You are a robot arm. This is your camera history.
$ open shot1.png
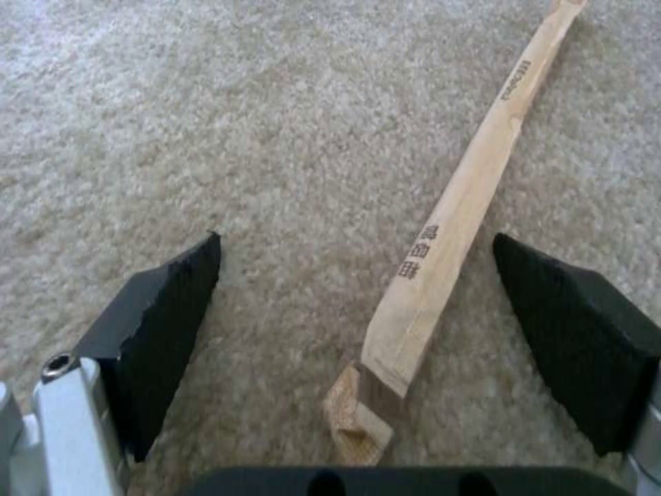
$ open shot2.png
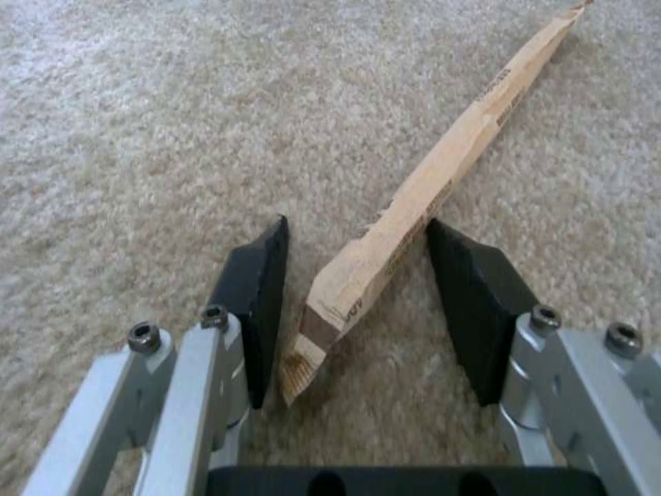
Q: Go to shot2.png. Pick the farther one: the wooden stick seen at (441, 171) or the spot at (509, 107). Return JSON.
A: {"result": "spot at (509, 107)"}
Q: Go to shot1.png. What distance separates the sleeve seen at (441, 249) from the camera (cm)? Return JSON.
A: {"result_cm": 11.8}
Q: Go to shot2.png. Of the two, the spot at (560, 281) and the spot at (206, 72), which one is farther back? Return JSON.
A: {"result": "spot at (206, 72)"}
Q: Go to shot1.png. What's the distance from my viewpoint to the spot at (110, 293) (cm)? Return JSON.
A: {"result_cm": 12.0}
